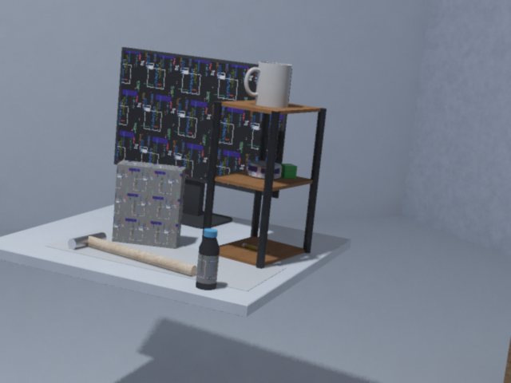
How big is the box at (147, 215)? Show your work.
Physical span ~ 21.0 cm
Endpoints: (145, 245), (151, 163)
Apparent span = sqrt((151 - 145)**2 + (245 - 163)**2) = 82 px
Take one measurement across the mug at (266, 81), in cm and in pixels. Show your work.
Physical span ~ 10.4 cm
Endpoints: (264, 105), (269, 62)
Apparent span = sqrt((269 - 264)**2 + (105 - 62)**2) = 43 px
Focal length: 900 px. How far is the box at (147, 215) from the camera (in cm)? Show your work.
Depth = focal length * physical span / apparent span = 900 * 21.0 / 82 = 230.5 cm
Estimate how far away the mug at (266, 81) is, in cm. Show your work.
Depth = focal length * physical span / apparent span = 900 * 10.4 / 43 = 217.7 cm
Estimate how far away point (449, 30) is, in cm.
601.5
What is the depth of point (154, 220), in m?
2.270
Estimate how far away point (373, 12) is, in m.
5.965
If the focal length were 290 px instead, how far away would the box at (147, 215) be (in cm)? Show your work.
Depth = focal length * physical span / apparent span = 290 * 21.0 / 82 = 74.3 cm
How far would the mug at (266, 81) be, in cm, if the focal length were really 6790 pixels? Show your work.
Depth = focal length * physical span / apparent span = 6790 * 10.4 / 43 = 1642.2 cm
